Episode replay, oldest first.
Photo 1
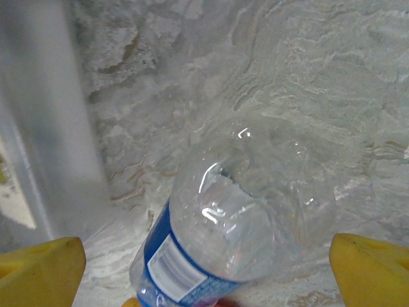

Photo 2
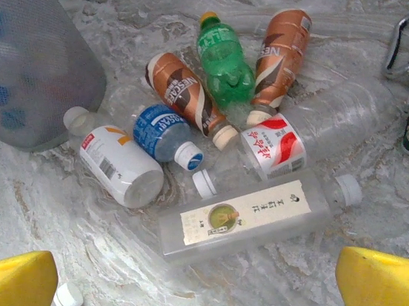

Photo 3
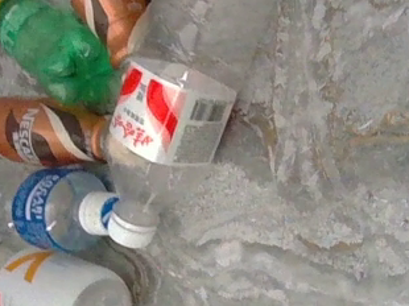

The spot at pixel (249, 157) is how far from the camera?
33.0 cm.
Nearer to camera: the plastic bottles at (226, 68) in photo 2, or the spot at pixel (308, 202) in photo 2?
The spot at pixel (308, 202) in photo 2.
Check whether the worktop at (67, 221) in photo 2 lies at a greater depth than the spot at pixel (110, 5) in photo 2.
No.
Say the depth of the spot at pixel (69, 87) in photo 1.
17.2 cm.
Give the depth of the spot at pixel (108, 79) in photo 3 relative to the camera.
40.3 cm.
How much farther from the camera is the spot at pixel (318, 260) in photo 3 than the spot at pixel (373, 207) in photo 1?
17.9 cm.
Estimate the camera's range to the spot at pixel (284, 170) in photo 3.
31.3 cm.
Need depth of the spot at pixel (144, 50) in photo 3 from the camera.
30.6 cm.
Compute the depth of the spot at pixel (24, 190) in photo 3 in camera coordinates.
39.7 cm.
